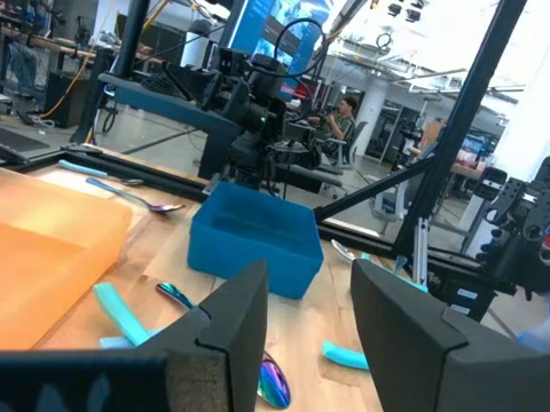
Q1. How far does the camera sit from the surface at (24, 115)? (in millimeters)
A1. 3680 millimeters.

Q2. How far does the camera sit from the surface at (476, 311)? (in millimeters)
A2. 827 millimeters.

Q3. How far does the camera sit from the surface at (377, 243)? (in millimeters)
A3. 825 millimeters.

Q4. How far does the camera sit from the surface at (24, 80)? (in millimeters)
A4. 3757 millimeters.

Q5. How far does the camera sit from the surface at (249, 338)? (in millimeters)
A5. 74 millimeters.

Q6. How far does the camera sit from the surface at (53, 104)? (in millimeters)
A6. 3756 millimeters.

